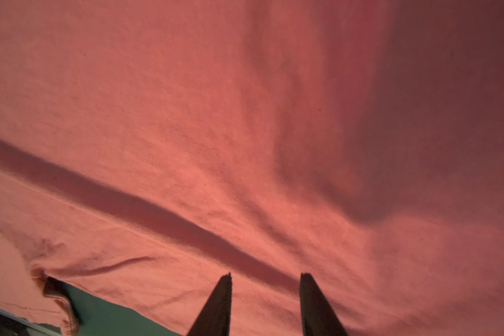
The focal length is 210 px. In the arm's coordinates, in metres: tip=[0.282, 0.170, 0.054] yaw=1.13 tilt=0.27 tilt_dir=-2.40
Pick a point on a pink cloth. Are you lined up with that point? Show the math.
Pink cloth: at (195, 140)
Going straight down, the gripper lands at: (276, 231)
Offset right in the image ≈ -0.048 m
Offset up in the image ≈ 0.054 m
Image right, in the arm's axes = (cos(yaw), sin(yaw)) = (cos(1.13), sin(1.13)) = (0.427, 0.904)
Image up, in the arm's axes = (-sin(yaw), cos(yaw)) = (-0.904, 0.427)
Move = offset right × image right + offset up × image up = -0.048 × (0.427, 0.904) + 0.054 × (-0.904, 0.427) = (-0.069, -0.020) m
Target = tip + move = (0.282, 0.170) + (-0.069, -0.020) = (0.213, 0.150) m
Distance to move = √((-0.069)² + (-0.020)²) = 0.072 m
Lined up (within 0.02 m)? 0.072 ≥ 0.02, so no
